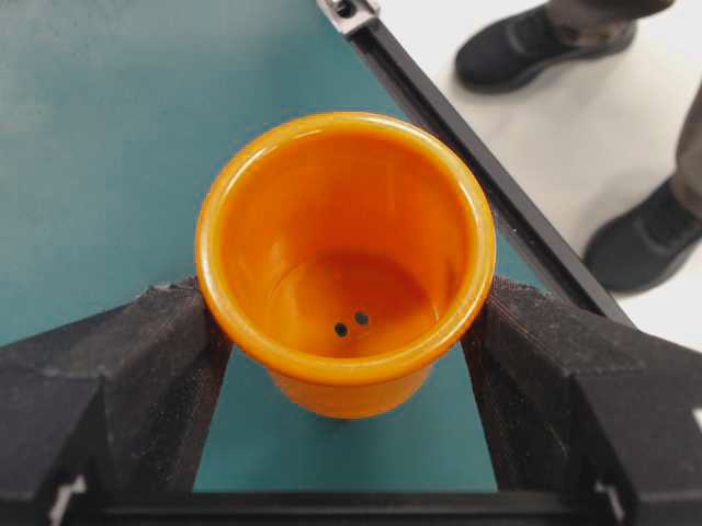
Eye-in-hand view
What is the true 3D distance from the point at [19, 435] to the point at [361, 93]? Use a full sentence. Going straight from the point at [19, 435] to the point at [361, 93] covers 17 centimeters.
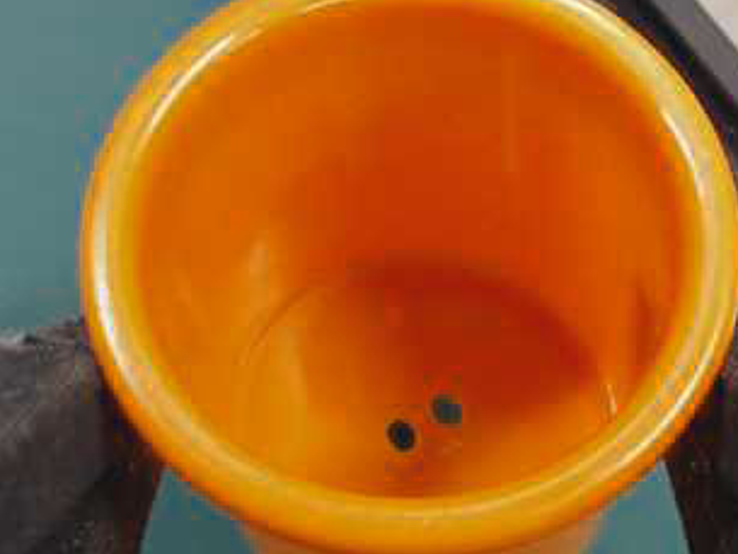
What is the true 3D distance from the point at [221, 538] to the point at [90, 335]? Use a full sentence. Going straight from the point at [221, 538] to the point at [90, 335] covers 7 centimeters.
